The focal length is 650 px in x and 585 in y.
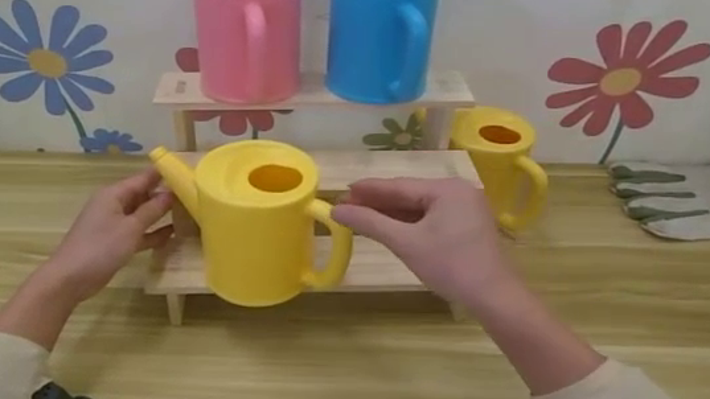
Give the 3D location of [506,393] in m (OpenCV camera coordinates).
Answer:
(0.112, 0.159, 0.517)

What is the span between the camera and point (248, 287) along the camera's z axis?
1.705 feet

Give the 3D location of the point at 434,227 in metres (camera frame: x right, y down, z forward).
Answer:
(0.049, 0.019, 0.421)

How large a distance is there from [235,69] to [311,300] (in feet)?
0.807

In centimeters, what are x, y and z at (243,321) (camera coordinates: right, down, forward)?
(-10.0, 11.9, 58.1)

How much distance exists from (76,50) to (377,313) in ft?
1.442

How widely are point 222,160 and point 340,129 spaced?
316 mm

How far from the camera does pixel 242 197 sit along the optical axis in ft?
1.519

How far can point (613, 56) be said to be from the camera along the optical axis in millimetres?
717

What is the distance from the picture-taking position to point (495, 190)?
65.0cm

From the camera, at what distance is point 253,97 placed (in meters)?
0.535

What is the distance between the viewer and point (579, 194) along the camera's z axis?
76.5cm

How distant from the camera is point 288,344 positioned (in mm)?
553

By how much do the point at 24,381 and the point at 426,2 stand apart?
1.441 feet

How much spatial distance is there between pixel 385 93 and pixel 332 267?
0.178m

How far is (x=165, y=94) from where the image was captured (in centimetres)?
57.7

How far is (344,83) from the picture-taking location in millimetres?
580
